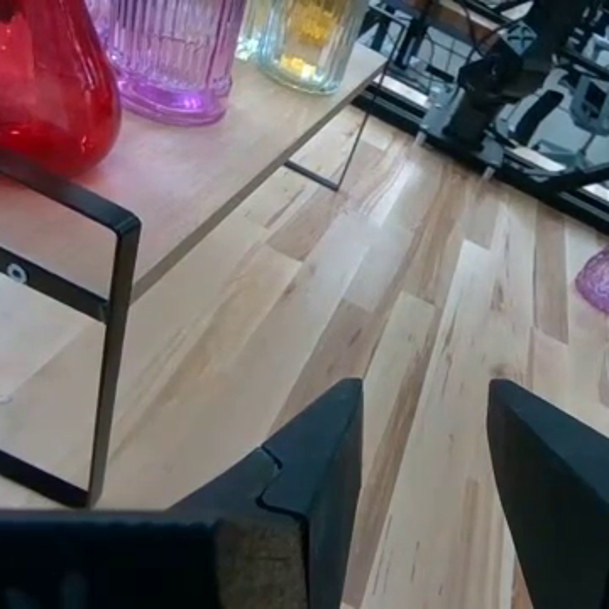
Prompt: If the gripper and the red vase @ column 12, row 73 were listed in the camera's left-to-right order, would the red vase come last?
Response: no

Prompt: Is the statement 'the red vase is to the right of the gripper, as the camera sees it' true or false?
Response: false

